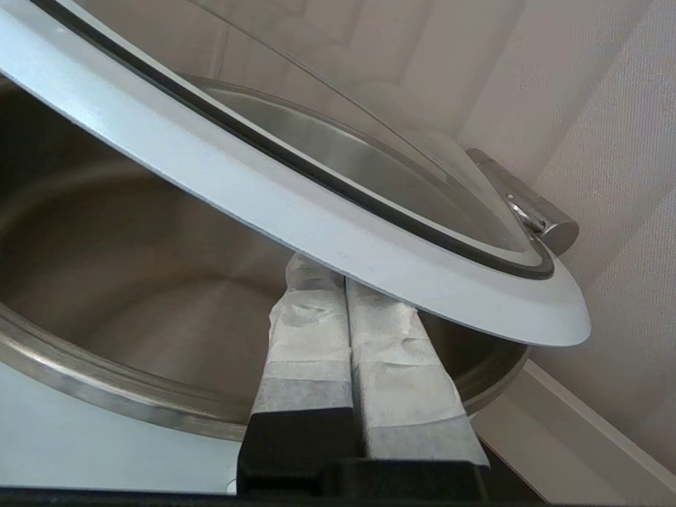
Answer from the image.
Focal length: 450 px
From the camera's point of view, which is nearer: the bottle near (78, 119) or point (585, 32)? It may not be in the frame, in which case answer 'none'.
none
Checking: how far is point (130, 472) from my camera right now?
about 0.131 m
